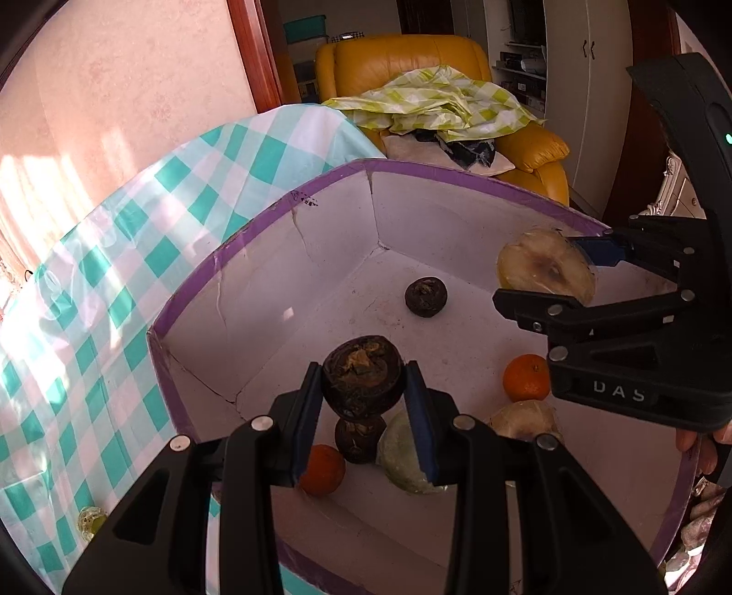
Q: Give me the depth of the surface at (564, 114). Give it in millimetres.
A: Roughly 1206 mm.
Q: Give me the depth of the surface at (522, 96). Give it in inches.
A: Estimated at 63.4 in.
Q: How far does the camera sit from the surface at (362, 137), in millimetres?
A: It's 266 mm away.
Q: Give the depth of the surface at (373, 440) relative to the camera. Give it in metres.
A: 0.175 m.
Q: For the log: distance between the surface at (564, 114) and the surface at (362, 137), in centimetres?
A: I get 196.2 cm.
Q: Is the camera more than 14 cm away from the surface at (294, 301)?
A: Yes.
